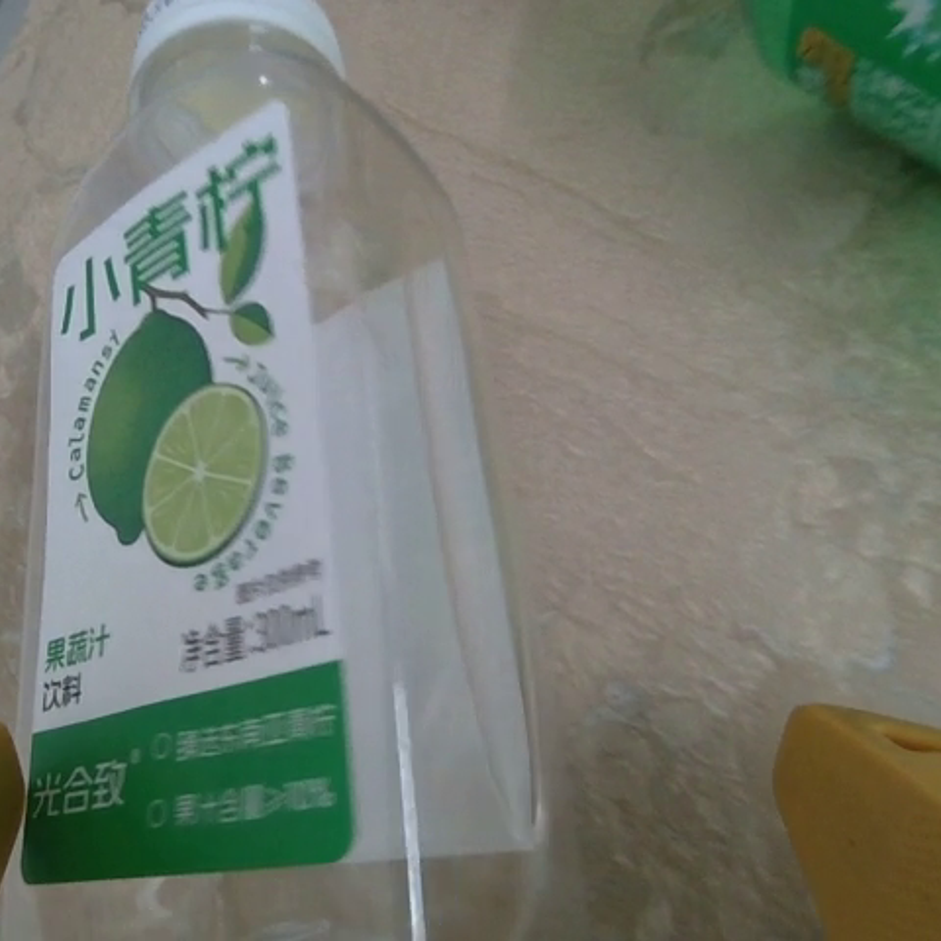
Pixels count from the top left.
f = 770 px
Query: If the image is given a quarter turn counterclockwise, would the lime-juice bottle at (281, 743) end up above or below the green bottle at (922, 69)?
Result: below
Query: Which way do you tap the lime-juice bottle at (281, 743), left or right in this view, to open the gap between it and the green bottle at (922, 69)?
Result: left
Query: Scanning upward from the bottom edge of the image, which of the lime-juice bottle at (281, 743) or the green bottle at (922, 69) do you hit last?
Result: the green bottle
